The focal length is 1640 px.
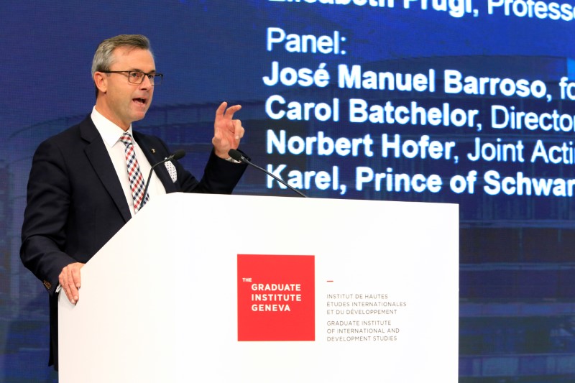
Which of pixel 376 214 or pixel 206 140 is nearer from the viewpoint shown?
pixel 376 214

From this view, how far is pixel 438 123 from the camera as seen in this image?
28.0 ft

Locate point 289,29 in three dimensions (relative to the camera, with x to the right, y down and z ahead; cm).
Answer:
(1, -81, 814)

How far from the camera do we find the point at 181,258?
3.18 metres

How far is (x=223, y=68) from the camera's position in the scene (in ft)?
26.2

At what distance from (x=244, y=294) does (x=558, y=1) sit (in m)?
6.08

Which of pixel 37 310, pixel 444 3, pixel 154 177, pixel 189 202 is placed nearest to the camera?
pixel 189 202

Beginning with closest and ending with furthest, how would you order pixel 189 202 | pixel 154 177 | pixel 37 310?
pixel 189 202
pixel 154 177
pixel 37 310

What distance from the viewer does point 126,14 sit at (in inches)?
302

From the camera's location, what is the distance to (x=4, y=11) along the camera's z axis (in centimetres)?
736

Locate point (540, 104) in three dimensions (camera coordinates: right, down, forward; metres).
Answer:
(1.37, -0.47, 8.91)

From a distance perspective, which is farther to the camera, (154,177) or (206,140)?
(206,140)

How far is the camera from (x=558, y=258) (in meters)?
8.95

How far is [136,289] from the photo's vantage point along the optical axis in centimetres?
337

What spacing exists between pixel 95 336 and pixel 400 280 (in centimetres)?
69

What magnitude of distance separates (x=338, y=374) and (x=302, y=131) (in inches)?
184

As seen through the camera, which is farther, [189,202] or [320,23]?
[320,23]

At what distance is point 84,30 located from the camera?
7555 mm

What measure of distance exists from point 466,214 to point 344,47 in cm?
112

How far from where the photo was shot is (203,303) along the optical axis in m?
3.22

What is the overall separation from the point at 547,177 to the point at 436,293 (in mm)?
5287

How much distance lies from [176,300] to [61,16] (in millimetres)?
4574

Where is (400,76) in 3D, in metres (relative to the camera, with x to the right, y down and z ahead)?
(0.58, -0.59, 8.46)
